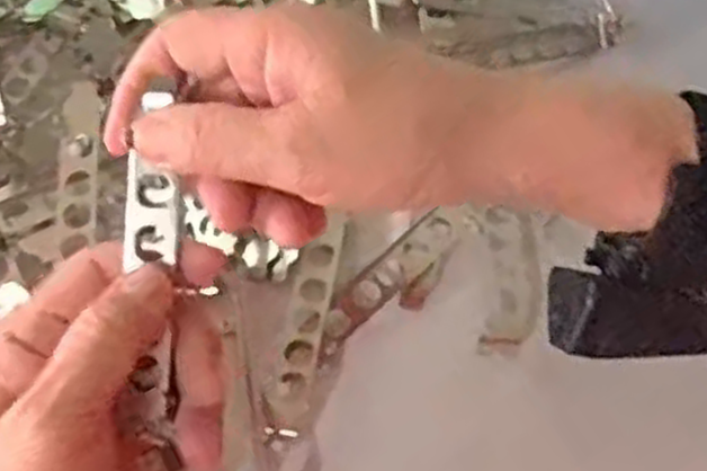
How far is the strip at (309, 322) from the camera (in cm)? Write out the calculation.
Edges: (327, 213), (280, 433)
Actual size ≈ 10.0 cm
Size in the image = √((327 - 280)² + (433 - 213)²) = 225 px
Focal length ≈ 900 px
Depth = focal length · actual size / size in the image = 900 · 10.0 / 225 = 40.0 cm
